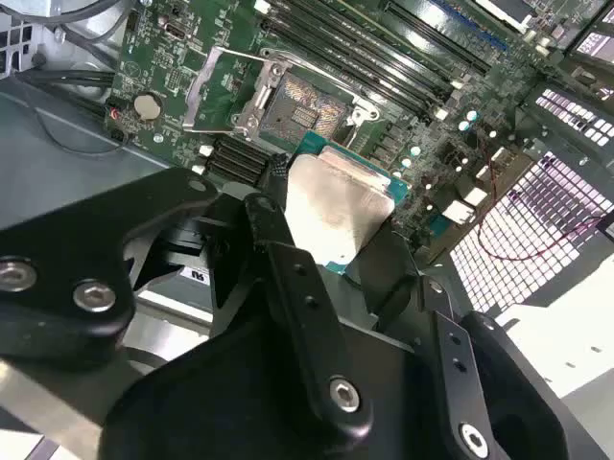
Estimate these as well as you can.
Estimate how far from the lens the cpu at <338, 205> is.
Around 147 millimetres.

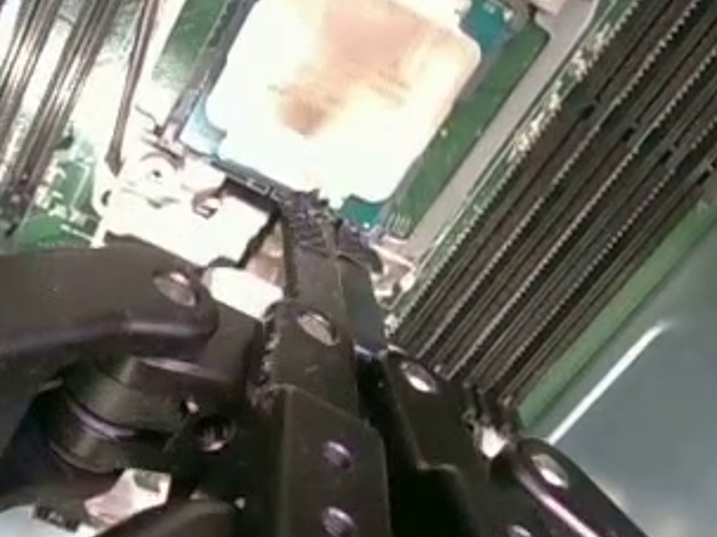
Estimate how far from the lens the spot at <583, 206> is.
Around 207 millimetres.

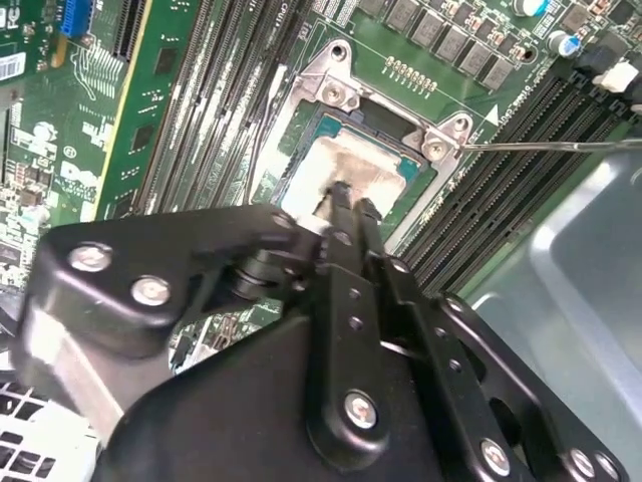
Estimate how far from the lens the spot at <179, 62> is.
Around 141 millimetres.

